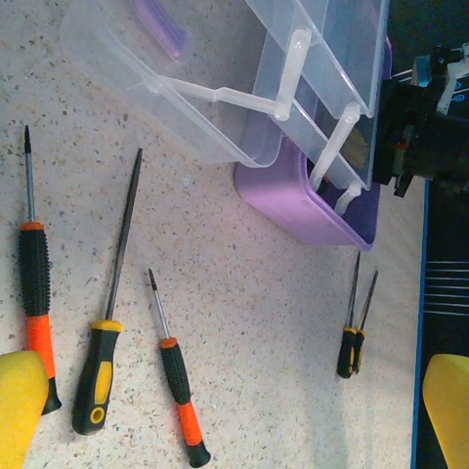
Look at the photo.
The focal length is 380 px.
Drag the orange-black screwdriver @ 34,248 horizontally toward the nearest side edge of the frame. Which of its sides is at the back, right or left?
A) right
B) left
-> A
If pixel rows were numbered from the bottom of the photo upward, which of the yellow-and-black screwdriver @ 93,391 or the orange-black screwdriver @ 34,248 would sit on a higher-numbered row?
A) the yellow-and-black screwdriver
B) the orange-black screwdriver
-> B
Which image direction, right or left, takes a centred tool toward the orange-black screwdriver @ 34,248?
A) right
B) left
-> B
Which has less clearance from the photo's bottom edge, the yellow-and-black screwdriver @ 93,391 or the orange-black screwdriver @ 34,248?
A) the yellow-and-black screwdriver
B) the orange-black screwdriver
-> A
